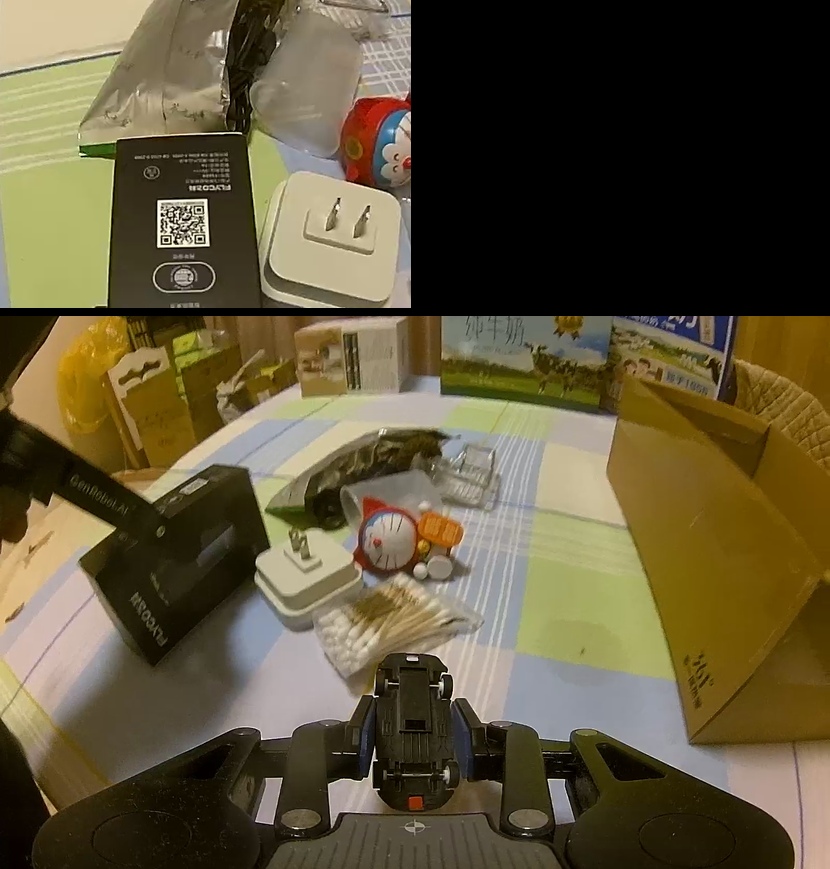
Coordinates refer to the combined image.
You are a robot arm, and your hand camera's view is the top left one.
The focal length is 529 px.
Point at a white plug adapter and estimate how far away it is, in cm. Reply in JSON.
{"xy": [333, 254], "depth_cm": 21.3}
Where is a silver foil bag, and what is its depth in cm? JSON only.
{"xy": [181, 57], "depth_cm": 25.0}
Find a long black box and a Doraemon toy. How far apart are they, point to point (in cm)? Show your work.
Long black box: pixel (184, 282), depth ≈ 14.6 cm
Doraemon toy: pixel (396, 142), depth ≈ 23.0 cm
Gap in the image plane ≈ 10.8 cm
Depth gap = 23.0 − 14.6 = 8.4 cm
Straight-line distance = √(gap in the image plane² + depth gap²) = √(10.8² + 8.4²) = 13.7 cm
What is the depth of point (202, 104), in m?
0.239
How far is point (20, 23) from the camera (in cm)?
32.3
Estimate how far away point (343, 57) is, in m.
0.275
